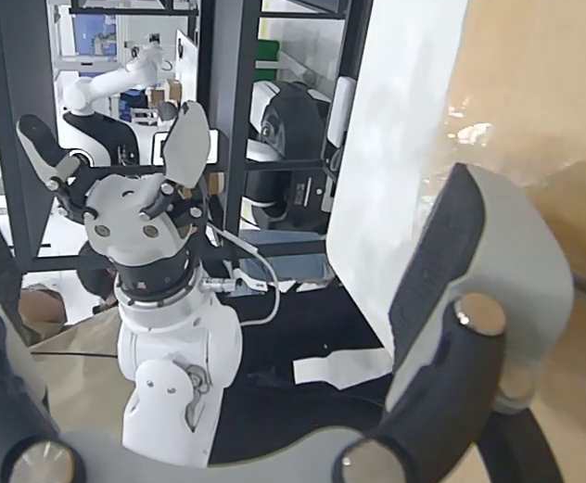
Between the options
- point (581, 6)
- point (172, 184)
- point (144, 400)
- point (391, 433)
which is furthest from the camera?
point (144, 400)

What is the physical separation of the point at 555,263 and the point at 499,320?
0.018 metres

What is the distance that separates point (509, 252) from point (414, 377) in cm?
2.8

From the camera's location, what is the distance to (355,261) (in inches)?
23.52

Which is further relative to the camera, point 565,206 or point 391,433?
point 565,206

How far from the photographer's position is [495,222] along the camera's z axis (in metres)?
0.088

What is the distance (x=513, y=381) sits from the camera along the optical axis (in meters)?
0.084

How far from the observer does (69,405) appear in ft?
2.467

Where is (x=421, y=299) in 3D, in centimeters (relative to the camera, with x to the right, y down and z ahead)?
(2.3, 1.1, 9.1)

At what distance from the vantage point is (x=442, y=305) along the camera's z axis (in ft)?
0.270

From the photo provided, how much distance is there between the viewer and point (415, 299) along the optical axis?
0.093m

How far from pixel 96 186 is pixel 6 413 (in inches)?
10.30

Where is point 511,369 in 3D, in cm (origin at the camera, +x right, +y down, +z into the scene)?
(3.6, 2.1, 8.5)

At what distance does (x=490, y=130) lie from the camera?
136 mm

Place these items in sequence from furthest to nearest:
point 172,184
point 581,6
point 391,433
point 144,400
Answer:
point 144,400 > point 172,184 > point 581,6 > point 391,433

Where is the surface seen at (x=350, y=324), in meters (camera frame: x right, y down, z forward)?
(0.109, 0.174, 0.983)

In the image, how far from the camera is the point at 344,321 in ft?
3.208

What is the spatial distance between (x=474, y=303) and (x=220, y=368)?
1.112 feet

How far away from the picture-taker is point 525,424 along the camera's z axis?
89 millimetres

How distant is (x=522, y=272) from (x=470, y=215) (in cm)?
1.4

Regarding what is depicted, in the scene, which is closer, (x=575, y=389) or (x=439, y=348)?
(x=439, y=348)

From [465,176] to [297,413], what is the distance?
87.8 cm

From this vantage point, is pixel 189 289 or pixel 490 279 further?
pixel 189 289
